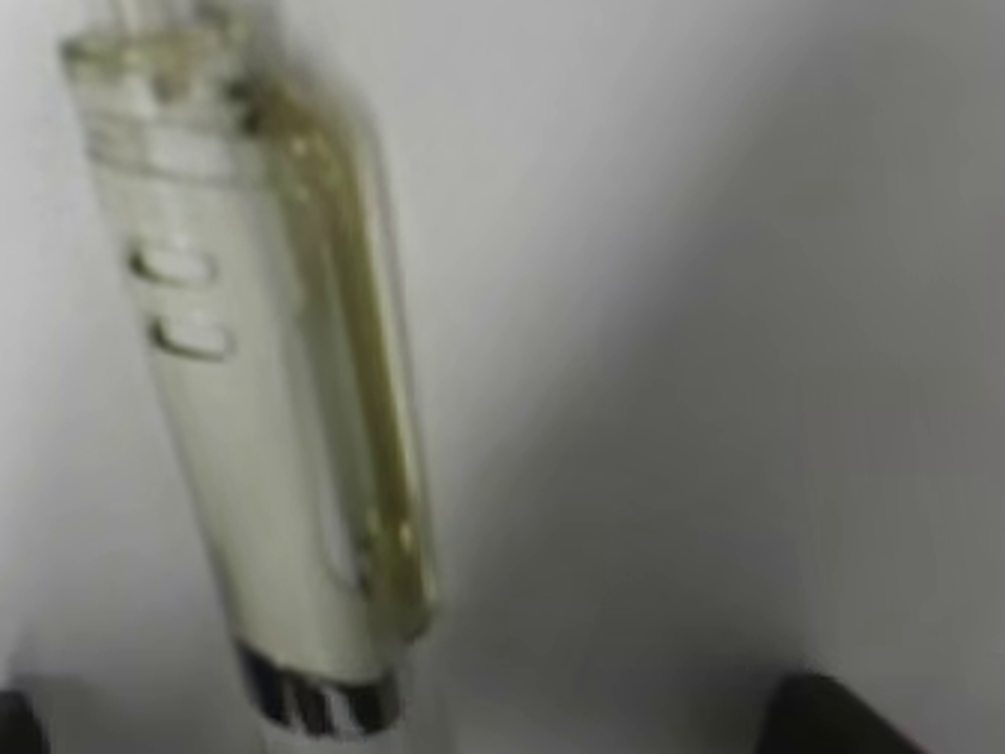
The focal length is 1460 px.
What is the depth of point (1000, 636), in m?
0.11
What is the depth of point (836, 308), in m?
0.10
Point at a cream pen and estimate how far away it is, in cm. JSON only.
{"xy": [311, 582], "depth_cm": 10.2}
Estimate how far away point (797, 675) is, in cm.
11.5
